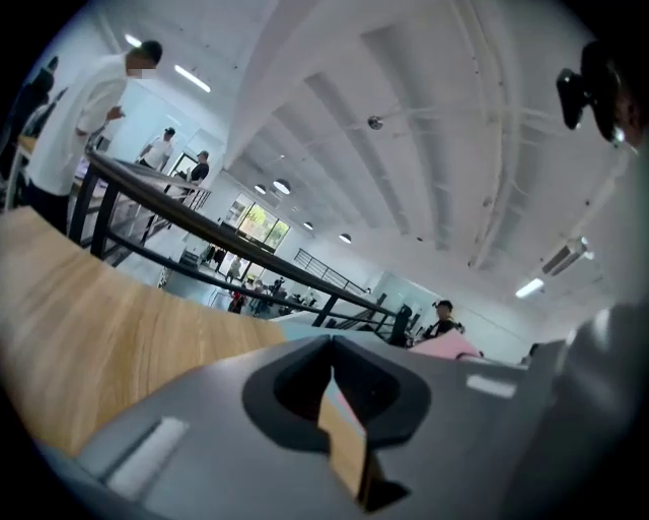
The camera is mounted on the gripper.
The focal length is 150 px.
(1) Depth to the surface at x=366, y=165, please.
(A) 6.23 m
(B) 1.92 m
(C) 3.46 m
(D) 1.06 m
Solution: (C) 3.46 m
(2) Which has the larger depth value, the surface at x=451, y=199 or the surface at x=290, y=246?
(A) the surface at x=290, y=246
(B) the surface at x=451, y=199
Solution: (A) the surface at x=290, y=246
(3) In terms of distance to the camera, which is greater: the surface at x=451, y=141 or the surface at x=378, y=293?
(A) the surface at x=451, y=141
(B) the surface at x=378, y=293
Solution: (B) the surface at x=378, y=293
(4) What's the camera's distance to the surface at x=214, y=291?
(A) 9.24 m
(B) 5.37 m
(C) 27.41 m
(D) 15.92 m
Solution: (B) 5.37 m
